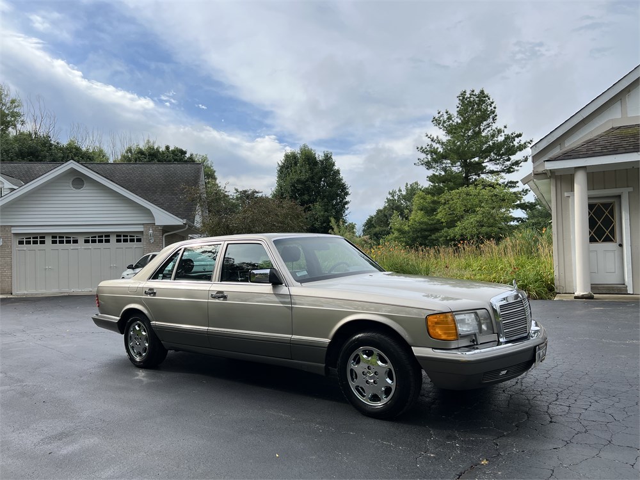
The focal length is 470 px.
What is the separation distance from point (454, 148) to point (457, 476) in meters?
33.5

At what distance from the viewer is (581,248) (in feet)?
36.2

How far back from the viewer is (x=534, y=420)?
3.88 metres

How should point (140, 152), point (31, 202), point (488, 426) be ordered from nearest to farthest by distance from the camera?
point (488, 426), point (31, 202), point (140, 152)

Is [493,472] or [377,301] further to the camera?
[377,301]

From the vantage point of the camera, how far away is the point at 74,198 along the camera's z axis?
19.6 meters

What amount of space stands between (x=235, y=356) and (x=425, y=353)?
7.29 feet

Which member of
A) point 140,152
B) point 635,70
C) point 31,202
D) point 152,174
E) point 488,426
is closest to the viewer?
point 488,426

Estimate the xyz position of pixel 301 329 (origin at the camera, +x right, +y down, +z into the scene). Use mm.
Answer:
(-177, 842, 4418)

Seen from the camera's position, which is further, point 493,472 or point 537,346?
point 537,346

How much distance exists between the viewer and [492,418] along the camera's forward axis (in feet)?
12.9

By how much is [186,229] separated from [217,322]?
55.0 ft

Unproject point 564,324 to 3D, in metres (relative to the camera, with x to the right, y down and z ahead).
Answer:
(4.20, 1.45, 8.12)

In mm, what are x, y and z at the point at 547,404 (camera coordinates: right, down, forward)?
(2047, 1477, 4246)

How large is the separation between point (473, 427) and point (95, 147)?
173 ft

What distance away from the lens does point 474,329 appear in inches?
147

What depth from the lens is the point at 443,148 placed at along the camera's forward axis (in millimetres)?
35594

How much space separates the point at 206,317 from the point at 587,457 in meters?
3.73

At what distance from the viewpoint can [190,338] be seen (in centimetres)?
542

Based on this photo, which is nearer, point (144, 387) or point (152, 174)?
point (144, 387)

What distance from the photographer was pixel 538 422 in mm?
3828

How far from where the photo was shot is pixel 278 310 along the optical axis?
4.59 meters

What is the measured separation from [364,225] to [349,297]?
6212 centimetres
